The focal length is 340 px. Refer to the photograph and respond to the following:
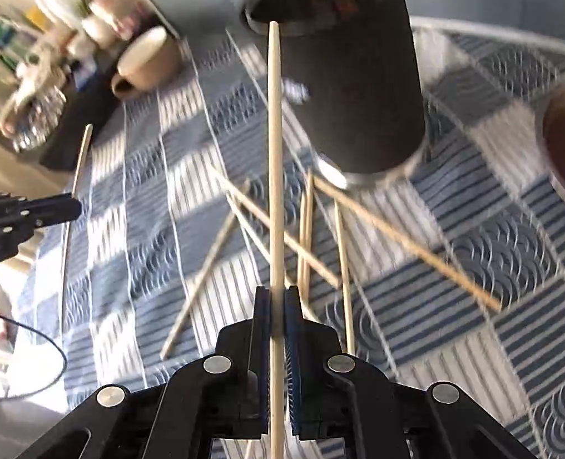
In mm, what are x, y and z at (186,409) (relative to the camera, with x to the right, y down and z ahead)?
(-20, 38, 63)

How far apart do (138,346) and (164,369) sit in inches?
1.70

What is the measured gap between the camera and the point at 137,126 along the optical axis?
47.2 cm

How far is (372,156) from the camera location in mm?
252

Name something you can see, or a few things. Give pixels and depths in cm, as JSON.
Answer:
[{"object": "holder", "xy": [352, 65], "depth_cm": 17.6}]

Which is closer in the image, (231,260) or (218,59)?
(231,260)

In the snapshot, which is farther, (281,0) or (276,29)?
(281,0)

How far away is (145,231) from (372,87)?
0.950 ft

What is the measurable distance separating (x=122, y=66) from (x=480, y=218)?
21.02 inches

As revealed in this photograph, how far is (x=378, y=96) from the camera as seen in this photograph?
0.20 metres

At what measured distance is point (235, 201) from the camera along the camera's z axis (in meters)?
0.33

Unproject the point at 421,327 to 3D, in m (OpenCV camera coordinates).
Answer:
(0.098, 0.070, 0.222)

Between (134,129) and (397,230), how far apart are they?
0.41 m

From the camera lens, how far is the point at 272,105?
0.14 m

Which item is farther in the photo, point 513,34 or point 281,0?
point 513,34

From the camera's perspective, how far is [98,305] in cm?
35.4

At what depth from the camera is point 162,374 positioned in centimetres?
28.6

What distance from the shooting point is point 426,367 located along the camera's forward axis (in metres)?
0.21
